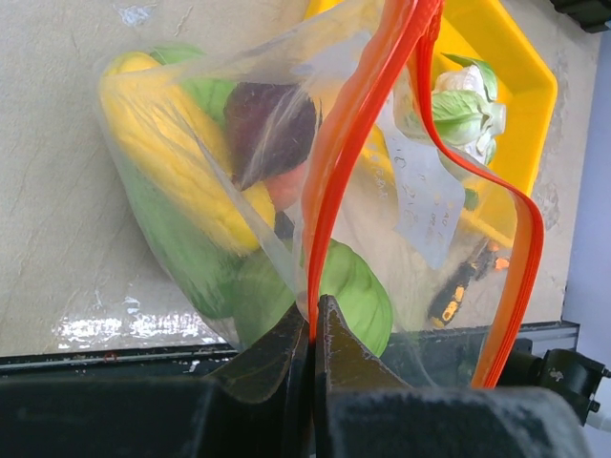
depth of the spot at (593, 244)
76.1 centimeters
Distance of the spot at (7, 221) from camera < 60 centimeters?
yes
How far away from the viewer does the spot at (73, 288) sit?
30.5 centimeters
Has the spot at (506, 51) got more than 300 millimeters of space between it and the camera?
yes
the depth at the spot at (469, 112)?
40.1 centimeters
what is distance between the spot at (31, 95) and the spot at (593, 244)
89.2 centimeters
